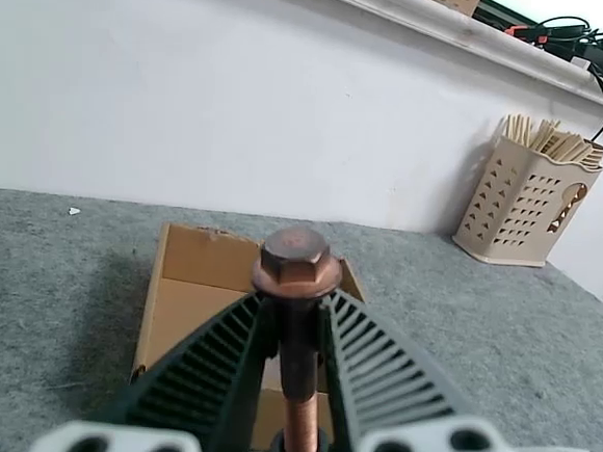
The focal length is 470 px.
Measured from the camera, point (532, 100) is 65.4 centimeters away.
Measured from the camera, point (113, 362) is 28.8 centimeters away.
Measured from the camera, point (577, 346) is 53.7 centimeters away.
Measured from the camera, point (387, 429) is 7.8 centimeters away.
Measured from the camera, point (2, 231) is 37.0 centimeters away.
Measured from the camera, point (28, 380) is 25.6 centimeters away.
